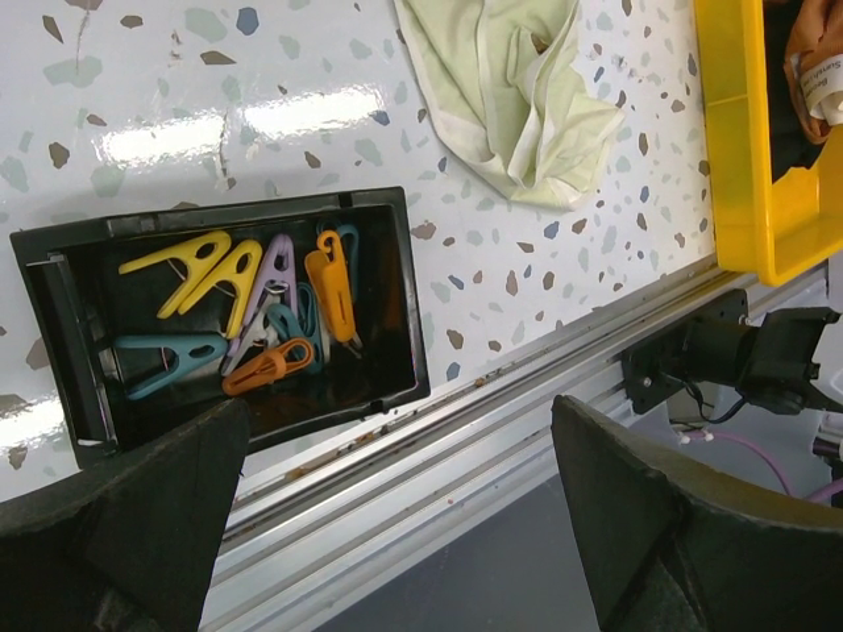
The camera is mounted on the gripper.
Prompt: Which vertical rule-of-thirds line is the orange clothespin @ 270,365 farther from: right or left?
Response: right

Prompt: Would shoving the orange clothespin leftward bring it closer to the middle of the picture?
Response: no

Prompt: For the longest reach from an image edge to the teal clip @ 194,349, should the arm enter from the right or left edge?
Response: right

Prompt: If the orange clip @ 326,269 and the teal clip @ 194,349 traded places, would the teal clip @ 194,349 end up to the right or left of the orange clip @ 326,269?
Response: right

